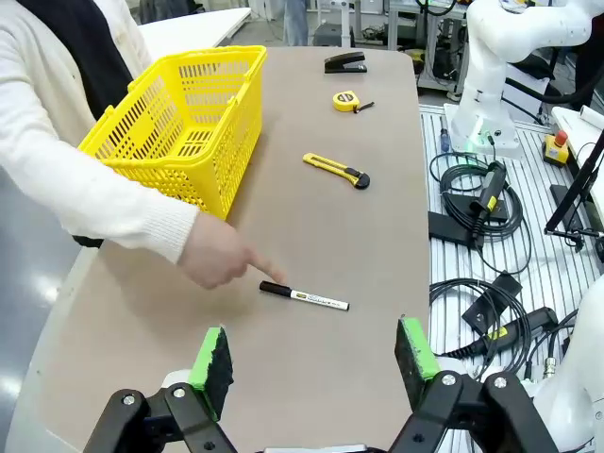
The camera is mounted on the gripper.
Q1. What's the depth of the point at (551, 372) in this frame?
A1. 44.6 cm

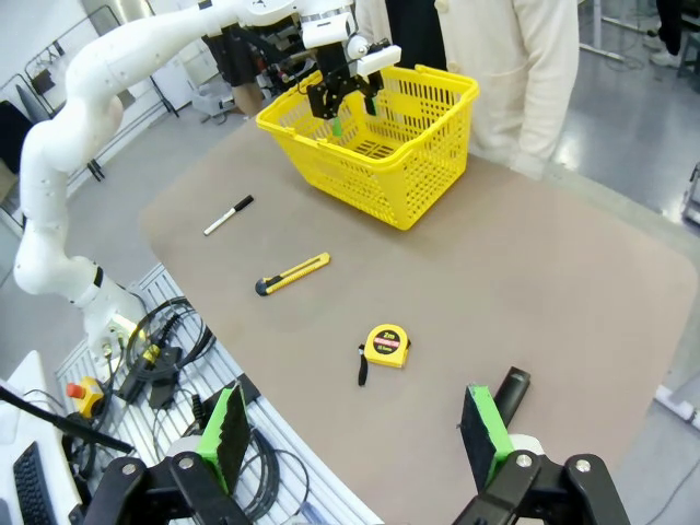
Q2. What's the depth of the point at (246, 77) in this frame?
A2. 237.7 cm

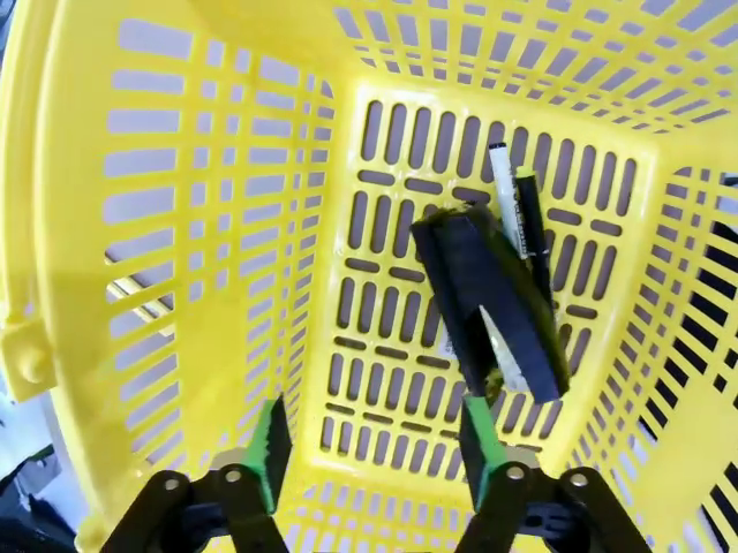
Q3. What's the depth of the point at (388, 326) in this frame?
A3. 26.4 cm

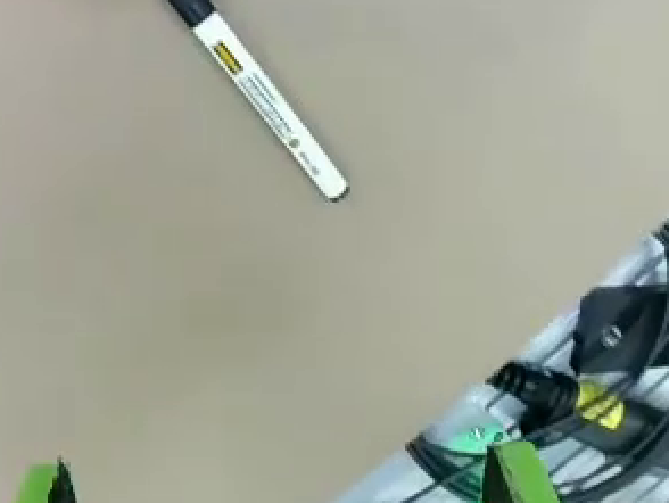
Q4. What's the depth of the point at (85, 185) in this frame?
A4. 31.3 cm

